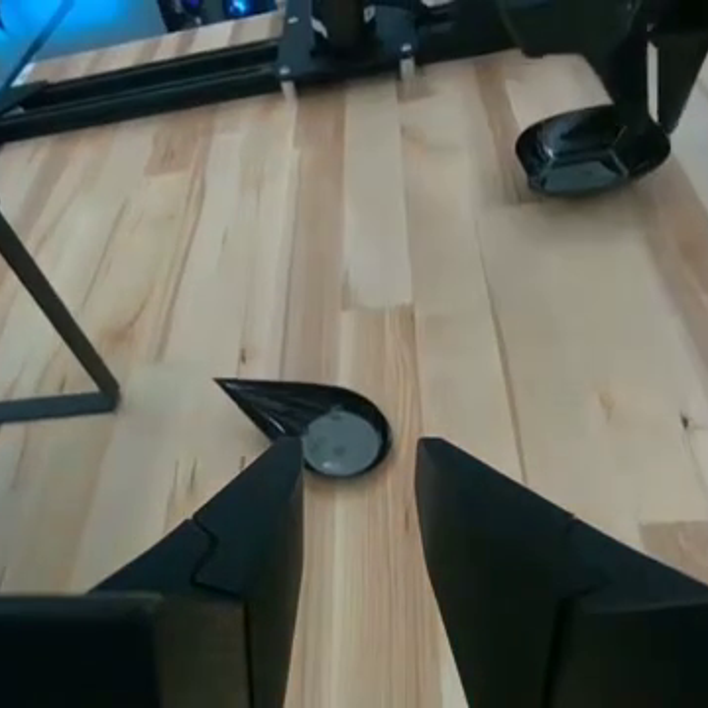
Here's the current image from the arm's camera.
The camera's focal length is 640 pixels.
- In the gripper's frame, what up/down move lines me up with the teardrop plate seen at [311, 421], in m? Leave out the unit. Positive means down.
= 0.085
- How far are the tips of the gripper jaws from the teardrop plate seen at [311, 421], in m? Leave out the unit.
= 0.216
